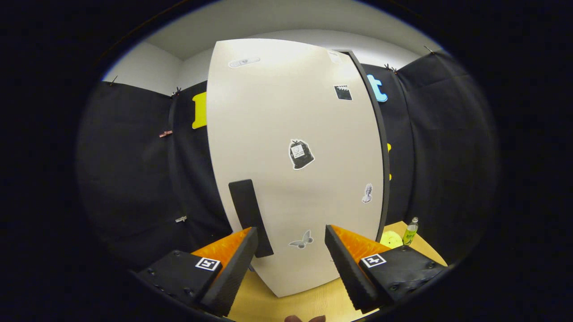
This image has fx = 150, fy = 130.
As far as I can tell, point (386, 107) is 80.0 centimeters from the camera.
Straight-line distance, point (399, 142) to point (412, 197): 53.1 centimeters.
As for point (165, 193) and point (399, 142), the farther away is point (399, 142).
The image puts point (387, 82) at a depth of 75.8 centimeters.
